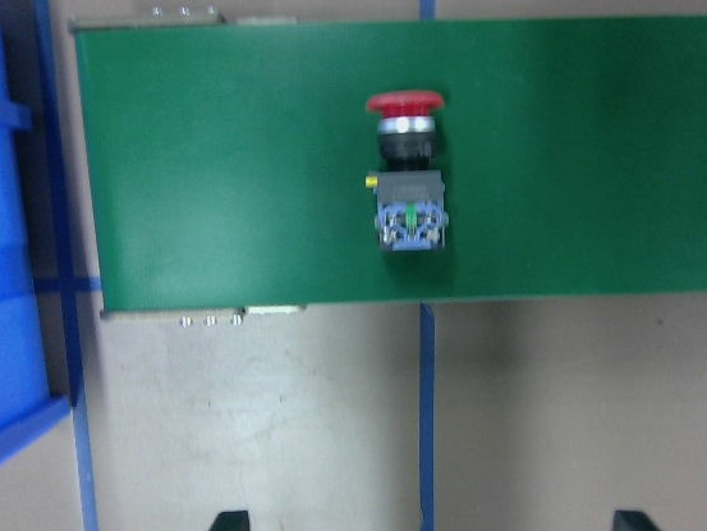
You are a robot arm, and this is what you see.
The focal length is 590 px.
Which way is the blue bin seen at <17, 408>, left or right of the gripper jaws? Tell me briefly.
Relative to my fingers, the blue bin seen at <17, 408> is on my left.
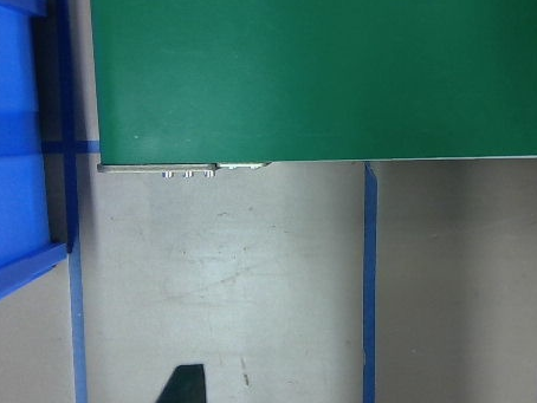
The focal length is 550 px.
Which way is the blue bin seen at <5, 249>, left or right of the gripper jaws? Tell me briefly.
Relative to my fingers, the blue bin seen at <5, 249> is on my left.
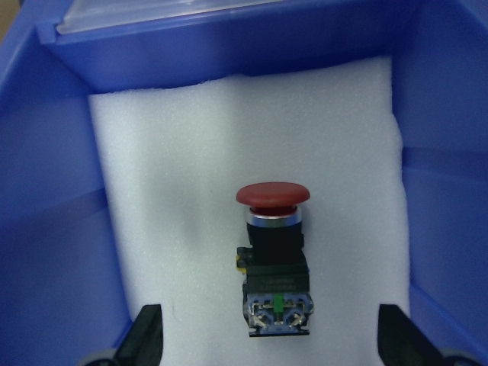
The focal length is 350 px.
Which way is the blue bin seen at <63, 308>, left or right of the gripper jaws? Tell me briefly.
Relative to my fingers, the blue bin seen at <63, 308> is on my left.
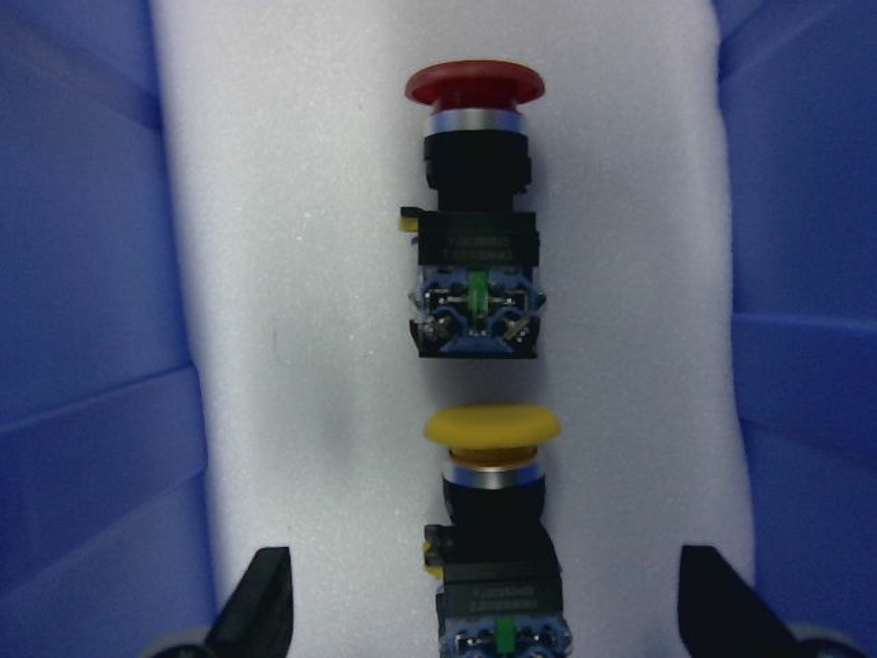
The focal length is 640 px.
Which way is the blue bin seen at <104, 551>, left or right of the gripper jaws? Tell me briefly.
Relative to my fingers, the blue bin seen at <104, 551> is on my left.
